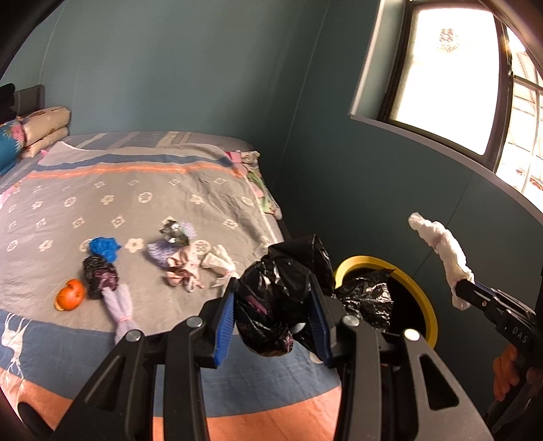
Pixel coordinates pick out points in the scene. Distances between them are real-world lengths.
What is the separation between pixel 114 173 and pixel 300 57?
1580mm

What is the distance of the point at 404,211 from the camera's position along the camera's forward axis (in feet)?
1.846

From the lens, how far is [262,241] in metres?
0.500

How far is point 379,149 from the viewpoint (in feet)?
2.202

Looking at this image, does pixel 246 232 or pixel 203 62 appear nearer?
pixel 246 232

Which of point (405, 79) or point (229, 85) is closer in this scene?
point (405, 79)

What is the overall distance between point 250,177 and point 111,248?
61.3 centimetres

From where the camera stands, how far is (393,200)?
611 millimetres

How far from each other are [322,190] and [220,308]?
1.074m

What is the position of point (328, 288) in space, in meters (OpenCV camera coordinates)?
(0.038, 0.038, 0.129)

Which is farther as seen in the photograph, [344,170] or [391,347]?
[344,170]

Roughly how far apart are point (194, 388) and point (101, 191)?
2.332 ft

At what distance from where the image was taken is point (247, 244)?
0.500 meters

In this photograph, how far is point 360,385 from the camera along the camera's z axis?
0.045 metres

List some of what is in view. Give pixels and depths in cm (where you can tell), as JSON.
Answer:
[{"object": "window", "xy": [451, 78]}, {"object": "bedspread", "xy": [135, 190], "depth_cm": 54.3}, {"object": "yellow-rimmed bin", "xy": [425, 302], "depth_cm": 36.6}, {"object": "crumpled black plastic bag", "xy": [281, 298], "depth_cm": 10.5}, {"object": "dark bag", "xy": [100, 275], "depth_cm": 26.5}, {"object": "blue wad", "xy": [103, 248], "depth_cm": 32.6}]

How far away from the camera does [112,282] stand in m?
0.281

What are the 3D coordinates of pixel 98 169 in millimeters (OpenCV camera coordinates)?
(-680, -242, 584)

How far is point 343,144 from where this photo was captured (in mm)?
904
